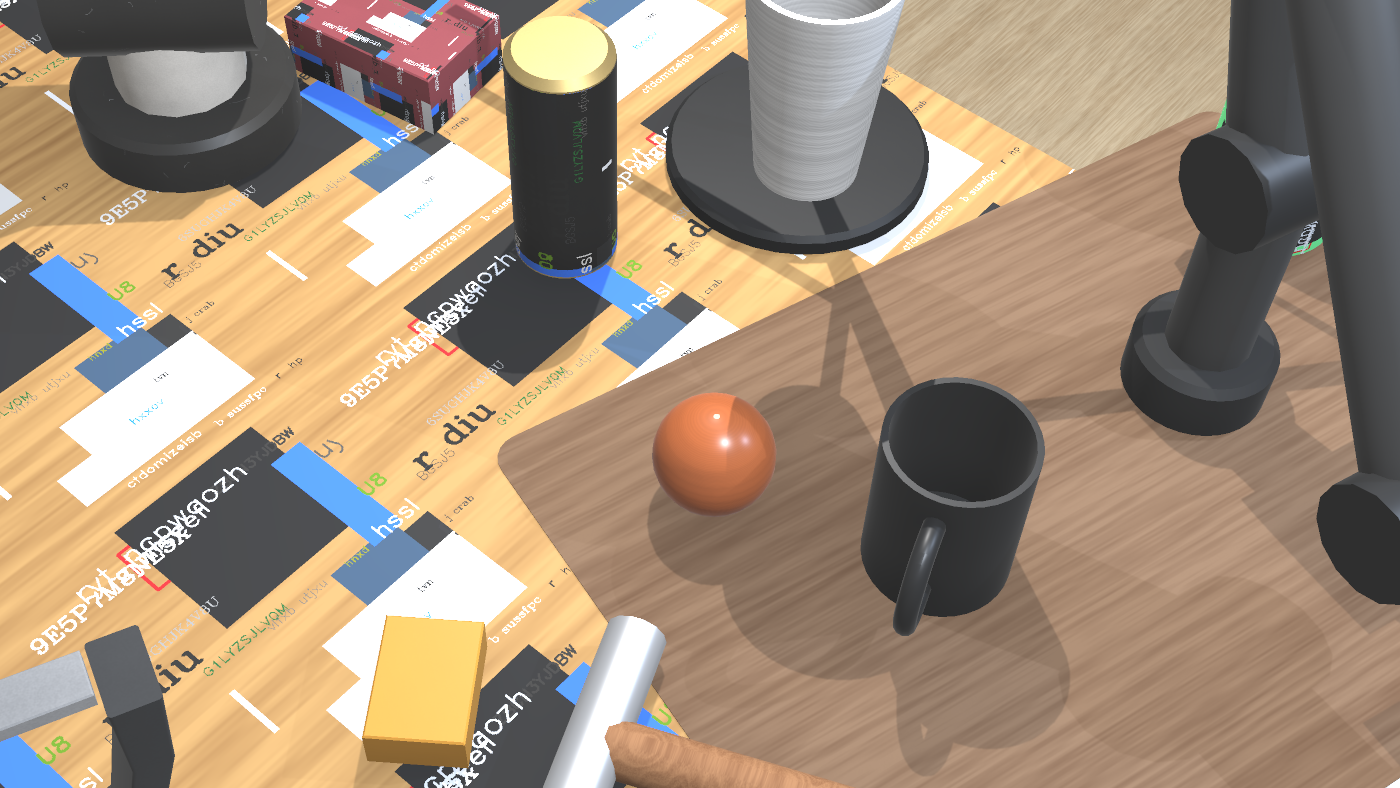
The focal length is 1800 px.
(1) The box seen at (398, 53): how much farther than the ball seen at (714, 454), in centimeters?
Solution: 17.6 centimeters
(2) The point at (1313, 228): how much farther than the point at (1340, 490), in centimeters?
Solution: 19.7 centimeters
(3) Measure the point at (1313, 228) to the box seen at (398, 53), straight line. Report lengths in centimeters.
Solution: 49.0 centimeters
